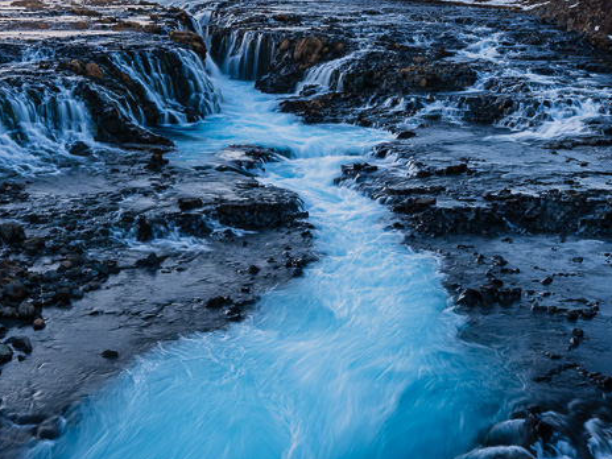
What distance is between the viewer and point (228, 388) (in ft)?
29.0

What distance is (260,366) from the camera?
9.28 meters

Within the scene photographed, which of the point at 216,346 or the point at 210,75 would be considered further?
the point at 210,75

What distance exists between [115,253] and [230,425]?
14.8 ft

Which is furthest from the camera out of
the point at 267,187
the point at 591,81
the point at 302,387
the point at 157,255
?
the point at 591,81

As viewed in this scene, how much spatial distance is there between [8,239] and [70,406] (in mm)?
4726

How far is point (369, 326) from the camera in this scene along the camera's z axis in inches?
402

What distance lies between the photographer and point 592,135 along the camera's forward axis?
1878 centimetres

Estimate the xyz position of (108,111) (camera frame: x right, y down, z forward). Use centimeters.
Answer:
(-563, -336, 1914)

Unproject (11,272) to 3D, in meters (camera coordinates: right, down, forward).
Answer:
(-4.58, 0.65, 10.46)

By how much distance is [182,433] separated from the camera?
8.13 meters

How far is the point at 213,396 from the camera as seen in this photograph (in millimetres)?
8673

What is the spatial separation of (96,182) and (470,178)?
8.24 m

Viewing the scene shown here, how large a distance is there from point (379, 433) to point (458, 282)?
3600mm

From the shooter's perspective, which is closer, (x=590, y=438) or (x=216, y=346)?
(x=590, y=438)

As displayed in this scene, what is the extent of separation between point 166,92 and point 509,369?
1666cm

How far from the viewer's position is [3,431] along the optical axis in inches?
295

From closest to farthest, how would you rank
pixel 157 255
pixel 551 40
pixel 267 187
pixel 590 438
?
pixel 590 438
pixel 157 255
pixel 267 187
pixel 551 40

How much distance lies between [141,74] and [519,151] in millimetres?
12073

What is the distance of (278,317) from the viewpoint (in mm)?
10319

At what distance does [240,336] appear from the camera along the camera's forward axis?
978cm

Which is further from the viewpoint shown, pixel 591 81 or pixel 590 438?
pixel 591 81

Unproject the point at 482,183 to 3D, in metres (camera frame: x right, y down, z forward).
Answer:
(3.68, -1.00, 15.05)
